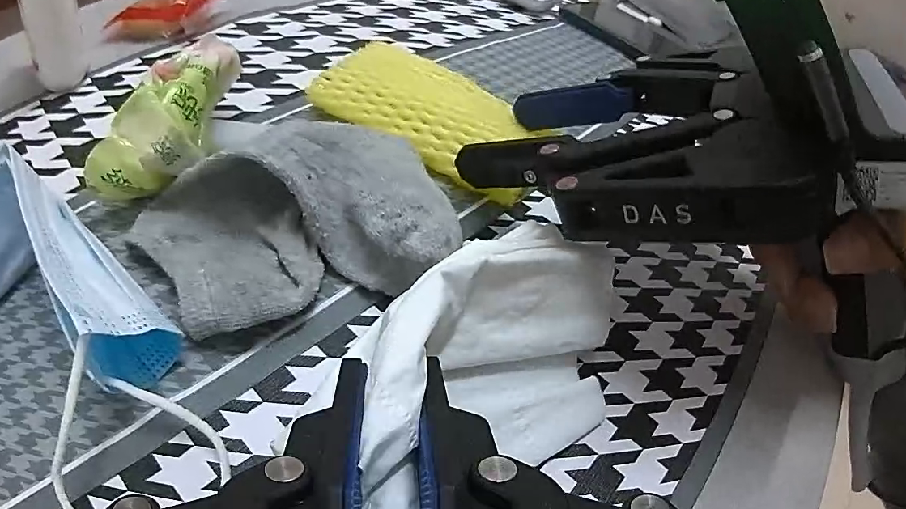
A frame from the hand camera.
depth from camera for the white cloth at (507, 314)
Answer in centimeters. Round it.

13 centimeters

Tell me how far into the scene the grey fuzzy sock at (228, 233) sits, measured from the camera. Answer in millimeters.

172 millimeters

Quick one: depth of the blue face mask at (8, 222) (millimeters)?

140 millimeters

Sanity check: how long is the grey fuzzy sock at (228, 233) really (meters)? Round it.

0.11 meters

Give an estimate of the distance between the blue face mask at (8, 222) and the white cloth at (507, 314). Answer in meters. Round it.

0.17 meters

